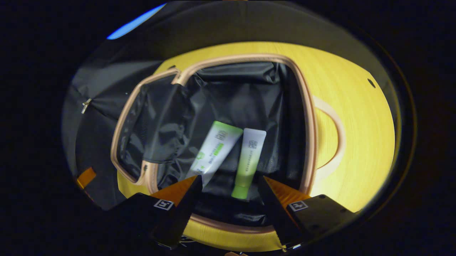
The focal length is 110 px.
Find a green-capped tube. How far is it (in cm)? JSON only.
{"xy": [249, 160], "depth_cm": 15.8}
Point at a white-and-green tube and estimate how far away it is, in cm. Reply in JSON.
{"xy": [215, 151], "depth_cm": 17.4}
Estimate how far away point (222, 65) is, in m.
0.20
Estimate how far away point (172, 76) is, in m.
0.23
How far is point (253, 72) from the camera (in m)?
0.18
